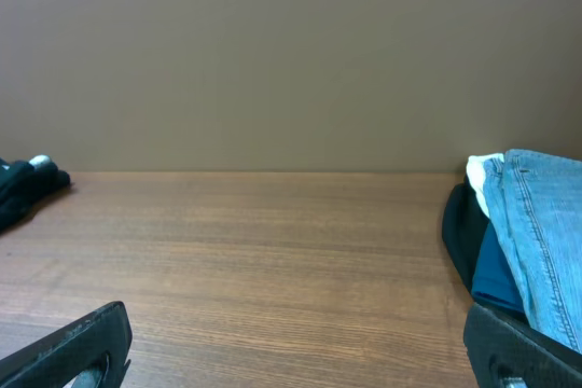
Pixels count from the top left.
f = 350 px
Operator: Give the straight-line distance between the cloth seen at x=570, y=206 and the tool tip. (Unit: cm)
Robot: 42.9 cm
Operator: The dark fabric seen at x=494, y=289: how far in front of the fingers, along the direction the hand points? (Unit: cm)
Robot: 18.5 cm
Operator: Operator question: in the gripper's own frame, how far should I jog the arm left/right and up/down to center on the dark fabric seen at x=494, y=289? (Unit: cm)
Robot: right: 17.4 cm; down: 14.3 cm
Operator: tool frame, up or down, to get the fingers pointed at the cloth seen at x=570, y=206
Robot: down
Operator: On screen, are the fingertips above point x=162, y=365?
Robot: yes
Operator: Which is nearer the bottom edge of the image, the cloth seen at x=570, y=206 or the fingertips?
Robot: the fingertips
